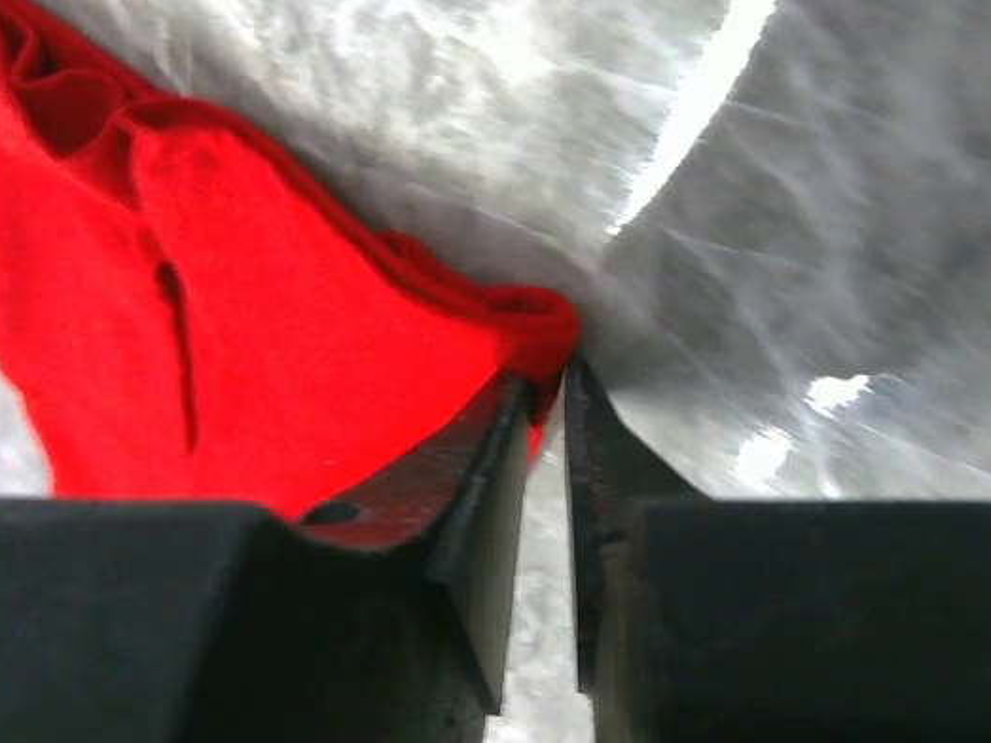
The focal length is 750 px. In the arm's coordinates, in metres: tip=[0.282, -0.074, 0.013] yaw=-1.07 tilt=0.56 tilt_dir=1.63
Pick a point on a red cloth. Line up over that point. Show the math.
Red cloth: pixel (201, 330)
Where the gripper would land: (545, 376)
Offset right in the image ≈ -0.095 m
Offset up in the image ≈ -0.017 m, ignoring height (the point only appears above the landing spot because of the viewpoint)
Image right, in the arm's axes = (cos(yaw), sin(yaw)) = (cos(-1.07), sin(-1.07)) = (0.480, -0.877)
Image up, in the arm's axes = (-sin(yaw), cos(yaw)) = (0.877, 0.480)
Move = offset right · image right + offset up · image up = -0.095 · (0.480, -0.877) + (-0.017) · (0.877, 0.480) = (-0.061, 0.075) m
Target = tip + move = (0.282, -0.074) + (-0.061, 0.075) = (0.221, 0.001) m
Distance to move = √((-0.061)² + 0.075²) = 0.097 m
Lined up before moving (within 0.02 m)? 0.097 ≥ 0.02, so no
